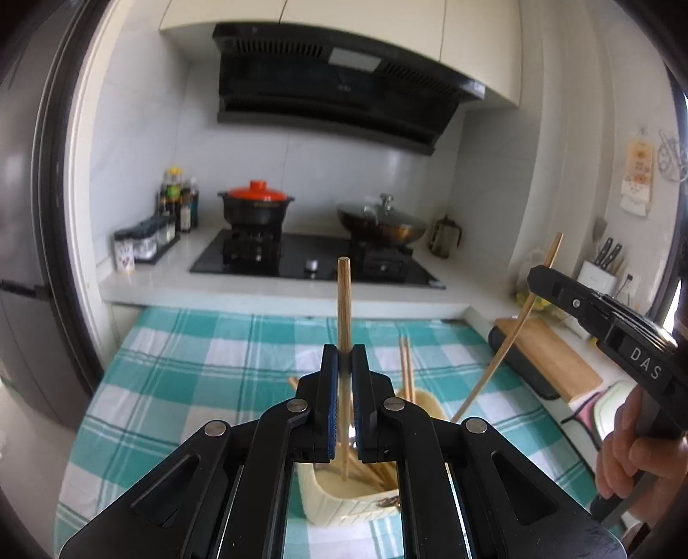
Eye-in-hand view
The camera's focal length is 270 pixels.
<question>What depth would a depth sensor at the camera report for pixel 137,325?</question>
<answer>463 millimeters</answer>
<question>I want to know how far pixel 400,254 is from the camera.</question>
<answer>881 millimeters</answer>
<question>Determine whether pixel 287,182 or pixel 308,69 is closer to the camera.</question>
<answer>pixel 308,69</answer>
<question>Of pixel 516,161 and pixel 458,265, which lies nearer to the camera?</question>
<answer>pixel 516,161</answer>
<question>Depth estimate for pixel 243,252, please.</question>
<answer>758 millimeters</answer>
